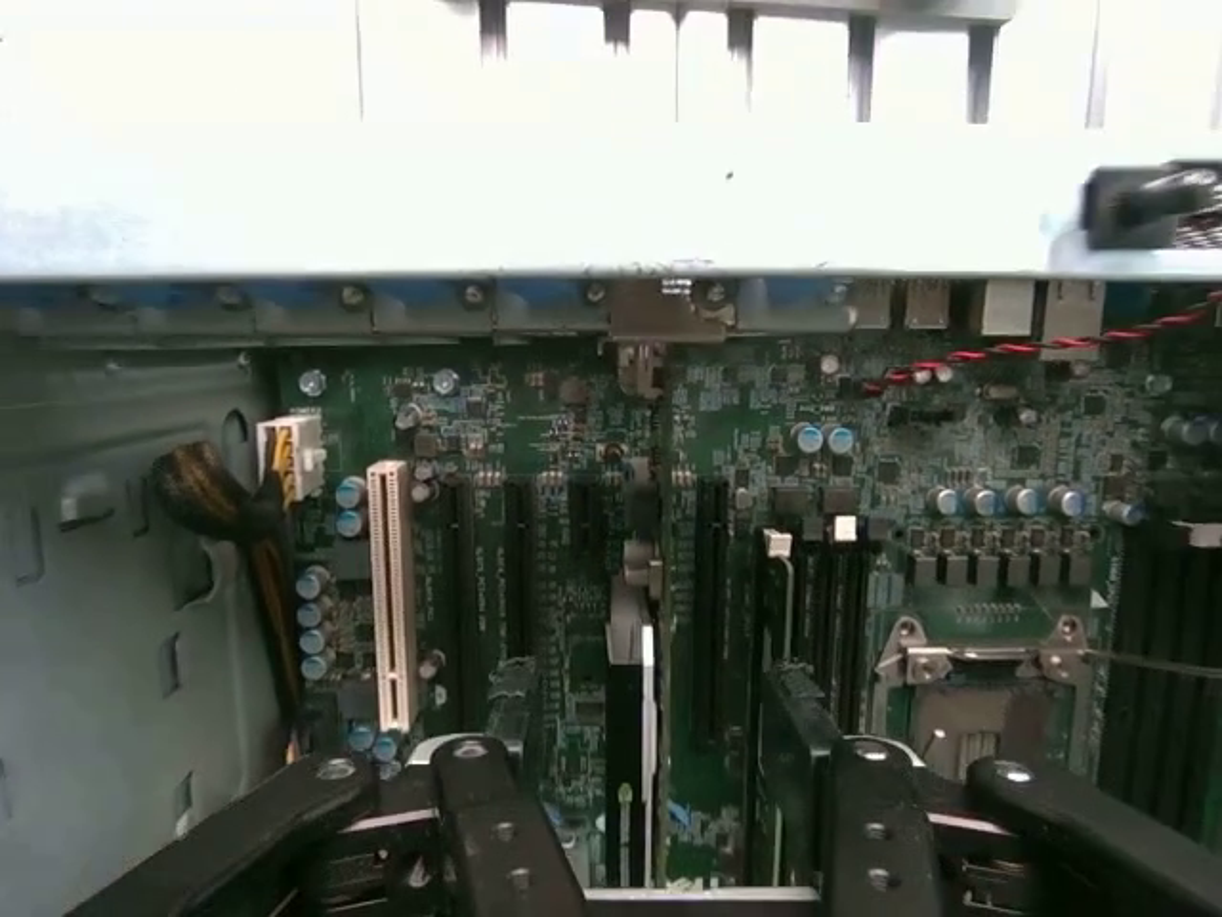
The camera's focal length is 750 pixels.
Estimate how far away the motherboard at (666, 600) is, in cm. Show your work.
Real size ~ 27.4 cm
Opposite edges: (298, 643), (1125, 547)
Size in the image = sqrt((1125 - 298)**2 + (643 - 547)**2) = 833 px
Depth = focal length * real size / size in the image = 750 * 27.4 / 833 = 24.7 cm
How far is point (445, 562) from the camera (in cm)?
24.2
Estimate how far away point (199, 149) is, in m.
0.08
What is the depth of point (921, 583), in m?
0.24
